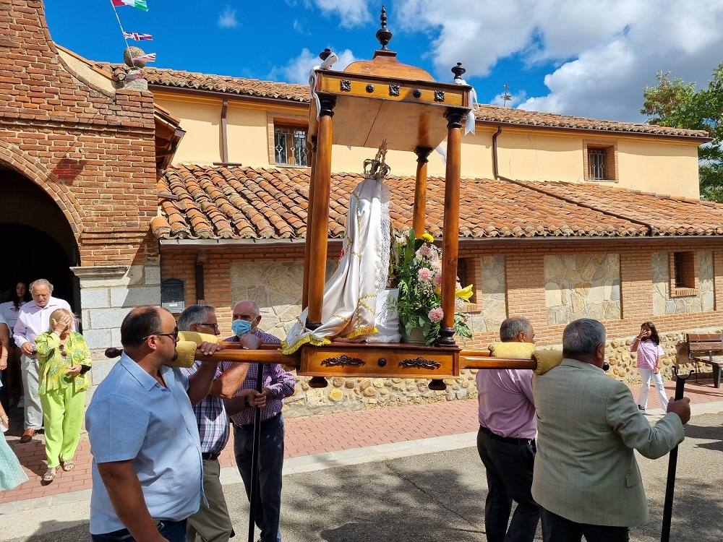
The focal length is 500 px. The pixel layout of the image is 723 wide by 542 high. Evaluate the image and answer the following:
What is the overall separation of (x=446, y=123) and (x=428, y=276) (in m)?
1.11

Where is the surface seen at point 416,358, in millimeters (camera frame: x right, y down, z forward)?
(332, 523, 3031)

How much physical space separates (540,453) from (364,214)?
181cm

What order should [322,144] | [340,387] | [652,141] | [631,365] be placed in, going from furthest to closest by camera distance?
1. [652,141]
2. [631,365]
3. [340,387]
4. [322,144]

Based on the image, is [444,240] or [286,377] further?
[286,377]

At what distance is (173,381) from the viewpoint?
245cm

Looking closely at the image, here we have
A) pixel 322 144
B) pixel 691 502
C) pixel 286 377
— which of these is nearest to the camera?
pixel 322 144

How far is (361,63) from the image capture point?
3197mm

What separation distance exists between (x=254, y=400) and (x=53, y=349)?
12.4 feet

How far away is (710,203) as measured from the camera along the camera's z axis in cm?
1446

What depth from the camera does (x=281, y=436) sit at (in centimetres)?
385

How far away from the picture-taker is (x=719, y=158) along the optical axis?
20172mm

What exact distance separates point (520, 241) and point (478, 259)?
818 millimetres

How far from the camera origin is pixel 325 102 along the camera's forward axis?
10.0 feet

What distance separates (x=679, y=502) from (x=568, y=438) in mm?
3363

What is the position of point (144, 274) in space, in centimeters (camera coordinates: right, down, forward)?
(-308, 6, 719)

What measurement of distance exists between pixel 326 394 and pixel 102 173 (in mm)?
4761

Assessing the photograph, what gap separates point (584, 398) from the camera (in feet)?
8.43

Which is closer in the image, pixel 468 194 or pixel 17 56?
pixel 17 56

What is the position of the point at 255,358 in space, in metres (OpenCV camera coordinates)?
(-0.59, 0.49, 2.83)

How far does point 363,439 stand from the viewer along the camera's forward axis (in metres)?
7.08

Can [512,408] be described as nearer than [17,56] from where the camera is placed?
Yes

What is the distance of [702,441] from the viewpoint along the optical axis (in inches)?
272
